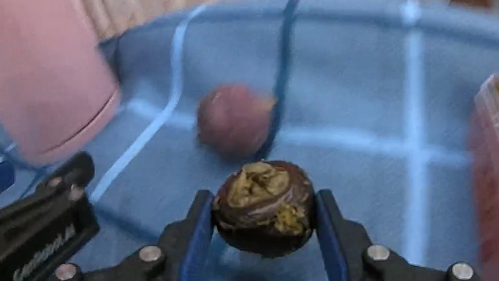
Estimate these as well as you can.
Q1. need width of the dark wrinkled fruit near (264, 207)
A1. Just about 3.8 cm.

